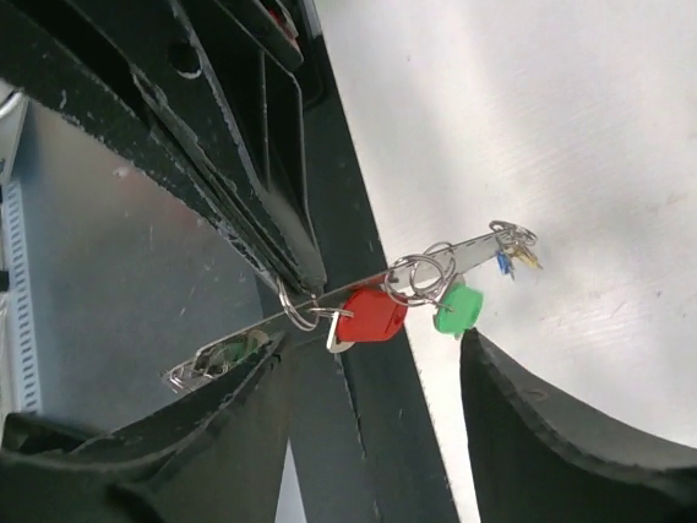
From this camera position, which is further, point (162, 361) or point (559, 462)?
point (162, 361)

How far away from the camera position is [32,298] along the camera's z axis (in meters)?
0.652

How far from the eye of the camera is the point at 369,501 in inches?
15.76

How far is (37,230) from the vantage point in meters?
0.666

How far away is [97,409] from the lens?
568 mm

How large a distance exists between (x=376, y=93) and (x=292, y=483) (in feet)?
1.095

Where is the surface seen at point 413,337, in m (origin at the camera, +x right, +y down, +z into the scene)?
(0.050, 0.058, 0.400)

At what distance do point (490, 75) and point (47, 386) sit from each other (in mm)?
574

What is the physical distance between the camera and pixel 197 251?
52.6 cm

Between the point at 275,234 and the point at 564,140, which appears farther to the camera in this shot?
the point at 564,140

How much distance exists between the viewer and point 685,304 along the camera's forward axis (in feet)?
1.022

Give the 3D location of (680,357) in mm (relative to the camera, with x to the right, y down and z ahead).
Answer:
(204, 59, 309)

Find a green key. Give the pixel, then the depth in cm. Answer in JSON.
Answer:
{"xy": [457, 309], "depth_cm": 21.6}

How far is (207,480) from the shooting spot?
0.073 meters

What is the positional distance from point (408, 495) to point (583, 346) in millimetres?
169

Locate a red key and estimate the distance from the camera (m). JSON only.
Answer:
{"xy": [369, 314], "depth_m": 0.198}

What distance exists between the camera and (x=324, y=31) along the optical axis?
0.487m

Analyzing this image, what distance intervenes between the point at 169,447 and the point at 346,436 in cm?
36.5

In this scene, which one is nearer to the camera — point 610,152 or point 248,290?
point 610,152
